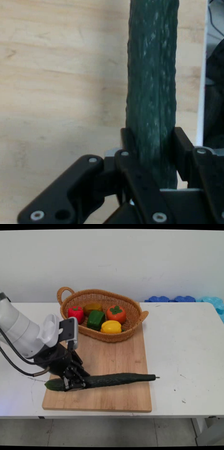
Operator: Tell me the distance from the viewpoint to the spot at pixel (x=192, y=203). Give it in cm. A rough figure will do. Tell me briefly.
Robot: Around 11 centimeters.
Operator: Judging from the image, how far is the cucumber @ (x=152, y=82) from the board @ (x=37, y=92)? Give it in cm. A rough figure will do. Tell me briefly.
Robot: Somewhere around 14 centimeters.
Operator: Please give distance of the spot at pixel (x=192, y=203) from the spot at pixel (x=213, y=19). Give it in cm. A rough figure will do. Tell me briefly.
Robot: Close to 98 centimeters.
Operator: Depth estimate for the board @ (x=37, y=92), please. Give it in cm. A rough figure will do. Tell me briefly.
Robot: The depth is 28 centimeters.
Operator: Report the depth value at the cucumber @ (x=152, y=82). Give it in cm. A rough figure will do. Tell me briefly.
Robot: 19 centimeters, roughly.
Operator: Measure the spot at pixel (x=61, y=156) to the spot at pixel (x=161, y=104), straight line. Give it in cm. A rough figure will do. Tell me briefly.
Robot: 13 centimeters or so.
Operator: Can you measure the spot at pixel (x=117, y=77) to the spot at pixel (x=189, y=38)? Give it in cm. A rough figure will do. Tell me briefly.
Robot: My estimate is 9 centimeters.
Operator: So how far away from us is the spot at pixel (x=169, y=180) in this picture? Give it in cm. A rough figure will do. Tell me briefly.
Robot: 19 centimeters from the camera.
